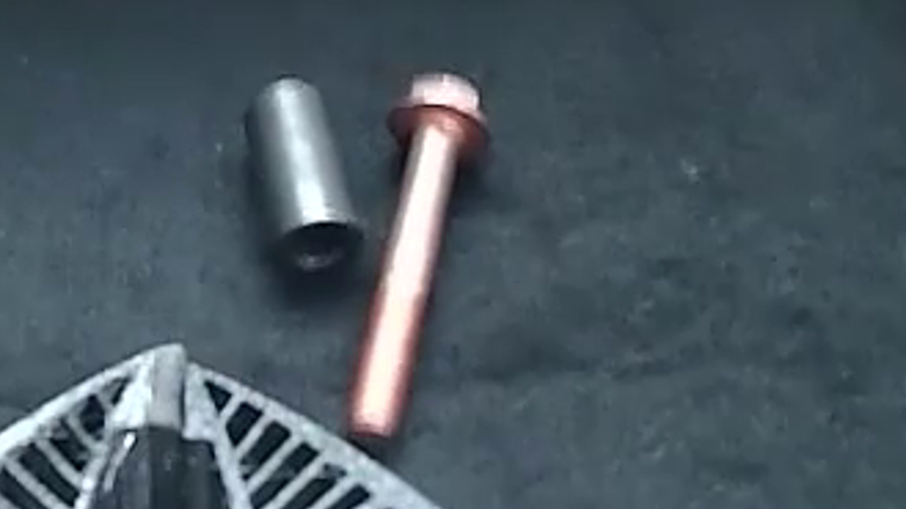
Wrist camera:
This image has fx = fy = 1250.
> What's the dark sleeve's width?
1.8 cm
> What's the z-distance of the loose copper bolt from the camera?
23.4 cm
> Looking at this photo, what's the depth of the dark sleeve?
23.4 cm
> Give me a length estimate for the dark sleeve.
3.9 cm
